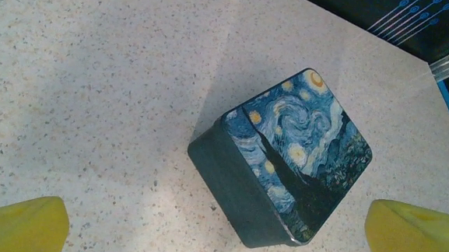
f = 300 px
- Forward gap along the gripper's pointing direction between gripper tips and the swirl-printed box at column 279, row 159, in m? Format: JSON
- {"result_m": 0.154}
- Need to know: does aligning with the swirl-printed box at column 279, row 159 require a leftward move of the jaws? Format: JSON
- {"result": false}
